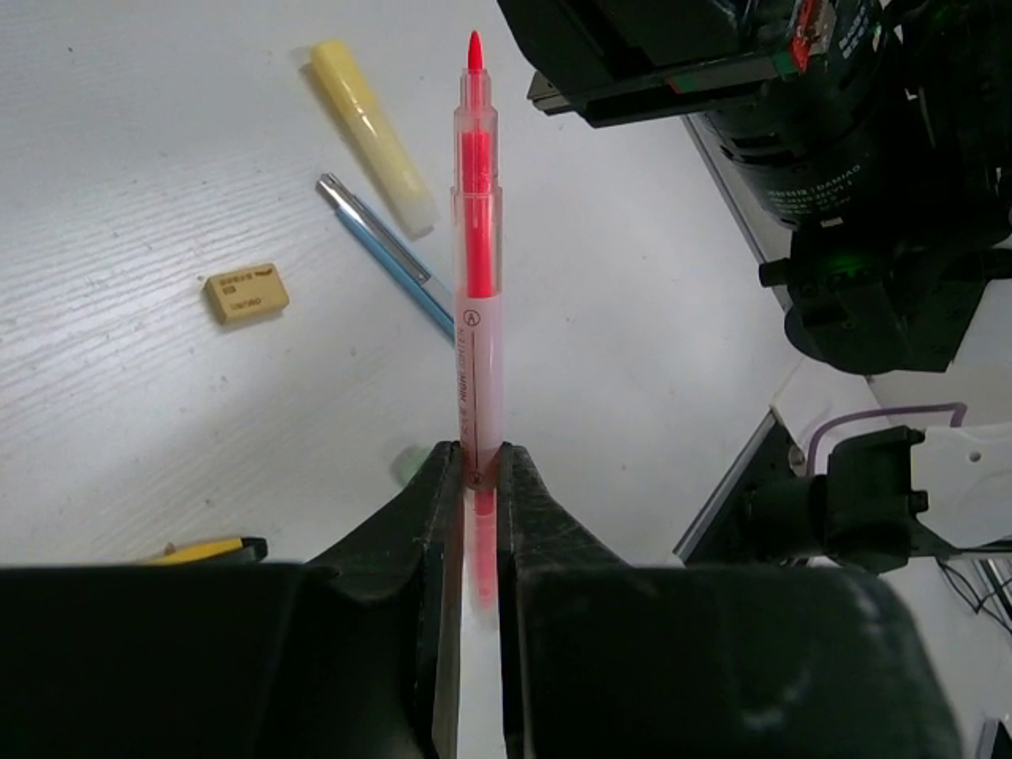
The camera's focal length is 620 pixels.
| the pale yellow marker at (372, 135) to the grey-blue pen at (385, 258) dist | 7.4 cm. |
| d(the tan eraser at (245, 293), the pink pen at (478, 285)) | 21.0 cm. |
| the pink pen at (478, 285) vs the grey-blue pen at (385, 258) nearer | The pink pen. |
| the pale yellow marker at (372, 135) camera distance | 36.0 cm. |
| width of the tan eraser at (245, 293) in scene | 3.6 cm. |
